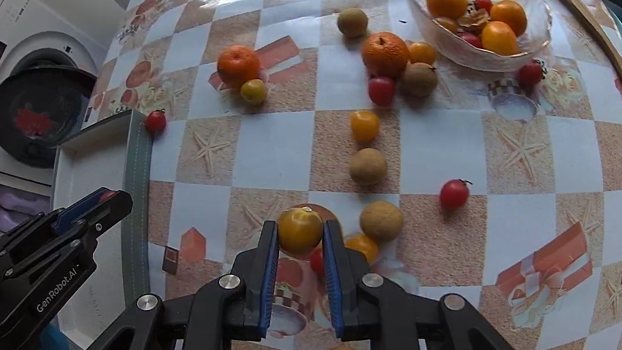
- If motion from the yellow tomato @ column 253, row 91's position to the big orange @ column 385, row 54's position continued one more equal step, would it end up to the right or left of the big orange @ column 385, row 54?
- Right
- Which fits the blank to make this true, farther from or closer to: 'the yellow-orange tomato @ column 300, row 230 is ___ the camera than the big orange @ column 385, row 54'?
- Closer to
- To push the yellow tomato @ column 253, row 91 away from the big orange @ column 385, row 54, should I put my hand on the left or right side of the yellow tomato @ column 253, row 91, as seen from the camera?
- Right
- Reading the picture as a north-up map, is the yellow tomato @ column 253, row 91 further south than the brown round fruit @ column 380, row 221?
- No
